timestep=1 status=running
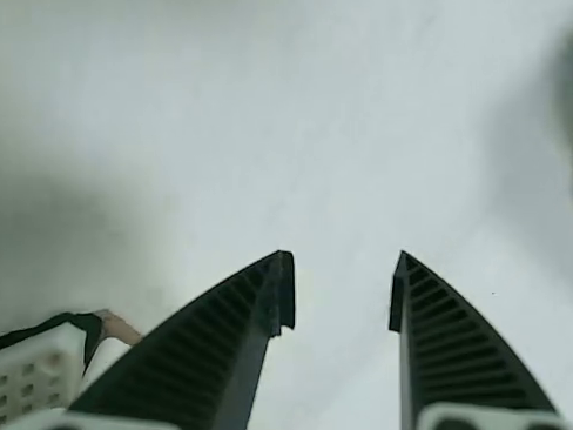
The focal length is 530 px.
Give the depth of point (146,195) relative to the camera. I'd say 210 mm.
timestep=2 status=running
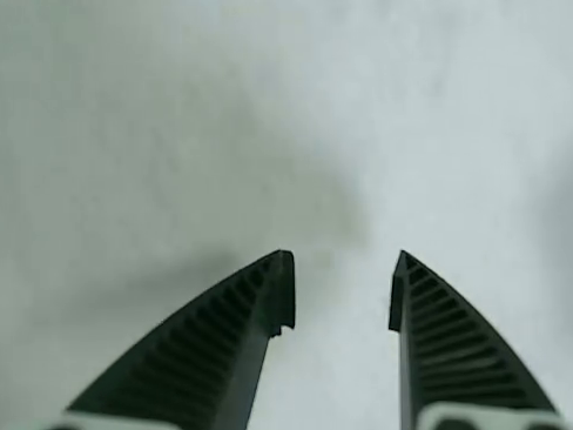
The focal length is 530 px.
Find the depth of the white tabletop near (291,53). The white tabletop near (291,53) sits about 130 mm away.
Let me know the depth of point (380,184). Roughly 136 mm.
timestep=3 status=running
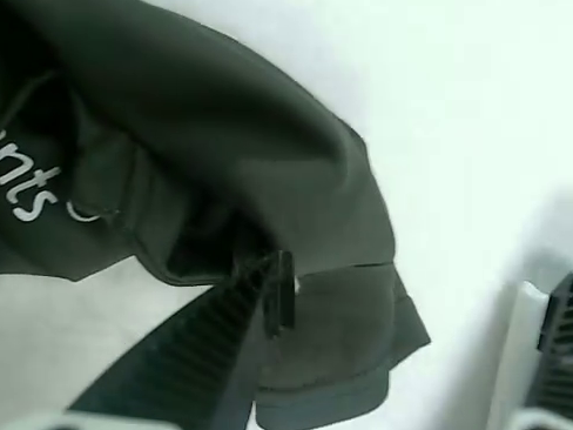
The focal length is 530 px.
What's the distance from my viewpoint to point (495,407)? Estimated at 197 mm.
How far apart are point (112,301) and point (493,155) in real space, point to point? About 150 mm apart.
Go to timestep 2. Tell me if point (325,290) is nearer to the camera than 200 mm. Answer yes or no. yes
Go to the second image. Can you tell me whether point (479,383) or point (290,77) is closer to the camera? Point (479,383) is nearer the lens.
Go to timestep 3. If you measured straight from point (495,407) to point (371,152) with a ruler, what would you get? Approximately 106 mm.
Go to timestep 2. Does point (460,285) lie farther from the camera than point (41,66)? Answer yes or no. yes
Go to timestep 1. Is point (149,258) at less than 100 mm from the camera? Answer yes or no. no
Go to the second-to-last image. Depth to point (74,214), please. That's 125 mm.
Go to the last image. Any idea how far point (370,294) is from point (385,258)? Straight line: 15 mm.
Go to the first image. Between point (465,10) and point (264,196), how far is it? About 105 mm.
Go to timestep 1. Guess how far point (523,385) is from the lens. I'd say 85 mm.
